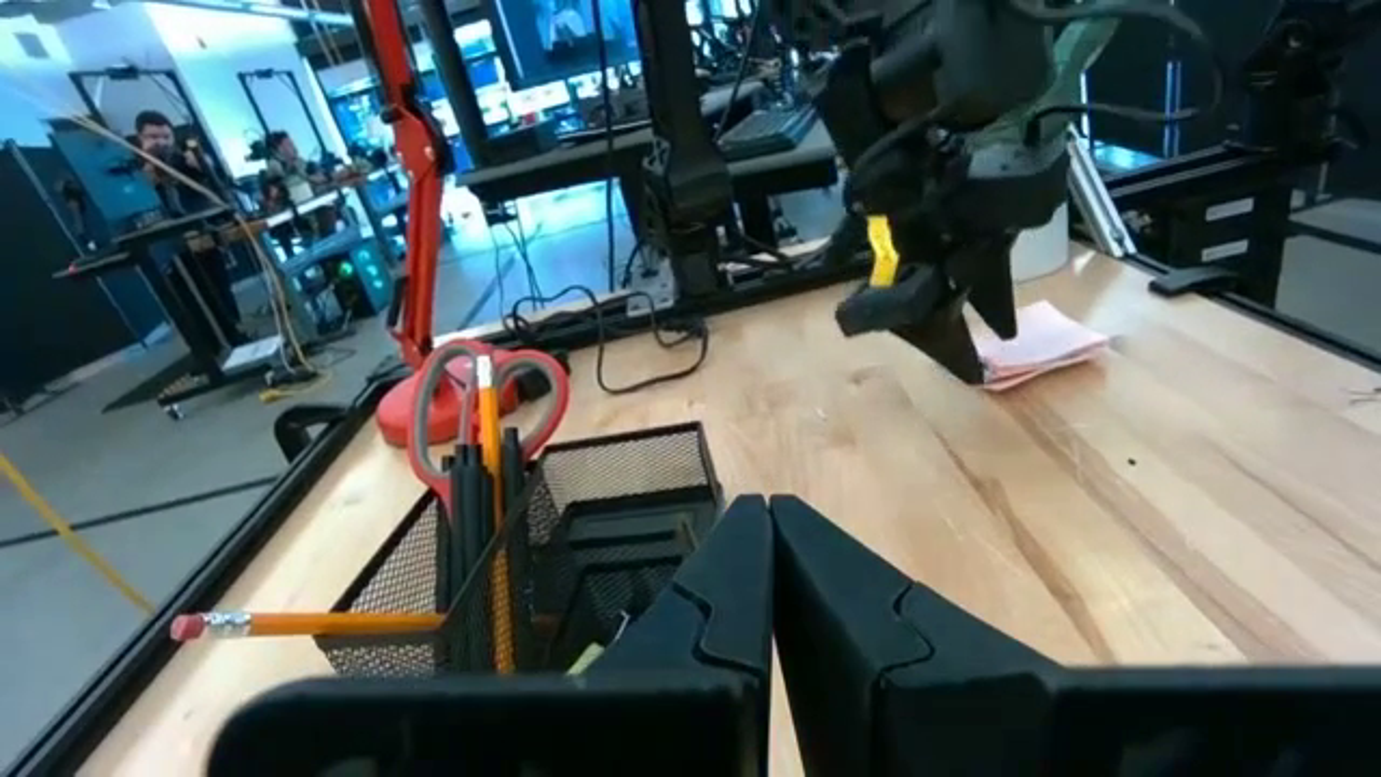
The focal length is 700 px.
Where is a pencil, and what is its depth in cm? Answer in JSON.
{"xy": [203, 624], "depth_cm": 20.5}
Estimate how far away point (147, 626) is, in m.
0.432
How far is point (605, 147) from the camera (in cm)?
119.0
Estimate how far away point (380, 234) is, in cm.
429.0
